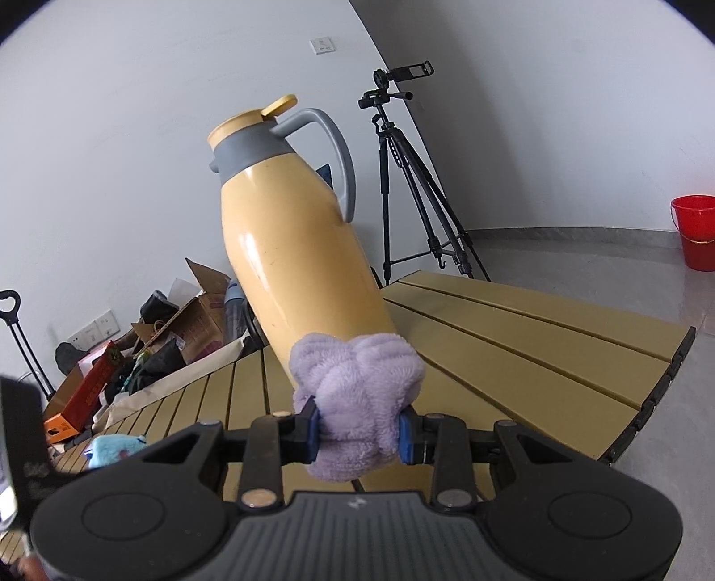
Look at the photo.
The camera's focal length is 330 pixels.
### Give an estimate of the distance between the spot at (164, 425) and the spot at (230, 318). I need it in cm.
34.3 centimetres.

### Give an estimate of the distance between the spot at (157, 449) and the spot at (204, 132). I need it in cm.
128.1 centimetres.

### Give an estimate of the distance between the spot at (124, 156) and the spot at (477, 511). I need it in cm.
140.3 centimetres.

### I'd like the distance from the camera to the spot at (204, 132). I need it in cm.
98.2 centimetres.

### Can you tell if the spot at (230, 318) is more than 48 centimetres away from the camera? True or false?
True.

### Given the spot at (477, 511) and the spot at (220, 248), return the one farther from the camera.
The spot at (220, 248).

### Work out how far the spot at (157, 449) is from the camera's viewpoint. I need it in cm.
7.0 centimetres.

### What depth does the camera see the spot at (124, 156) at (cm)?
89.8 centimetres.

